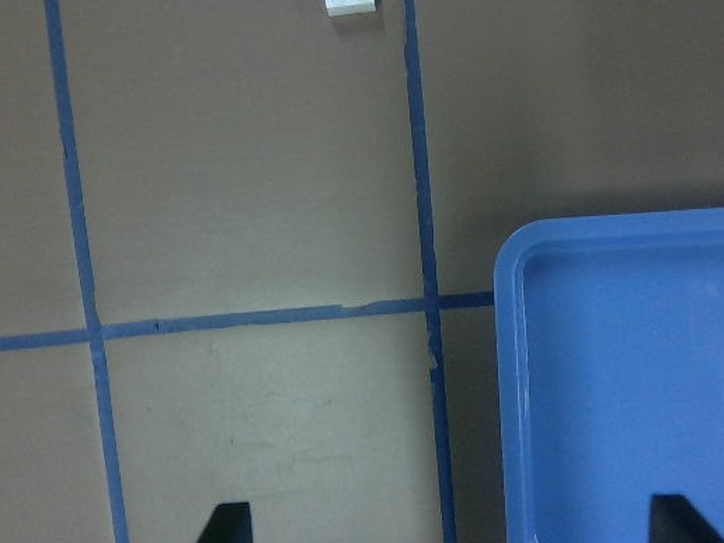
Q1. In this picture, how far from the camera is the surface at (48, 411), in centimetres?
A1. 48.1 centimetres.

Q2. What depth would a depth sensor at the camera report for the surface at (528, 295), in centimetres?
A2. 45.5 centimetres.

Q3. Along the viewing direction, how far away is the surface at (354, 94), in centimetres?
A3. 45.0 centimetres.

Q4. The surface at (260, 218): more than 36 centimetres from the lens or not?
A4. Yes.

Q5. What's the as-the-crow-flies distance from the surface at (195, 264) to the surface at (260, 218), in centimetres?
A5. 5.6 centimetres.

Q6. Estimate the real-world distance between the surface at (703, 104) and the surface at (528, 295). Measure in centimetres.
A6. 17.8 centimetres.

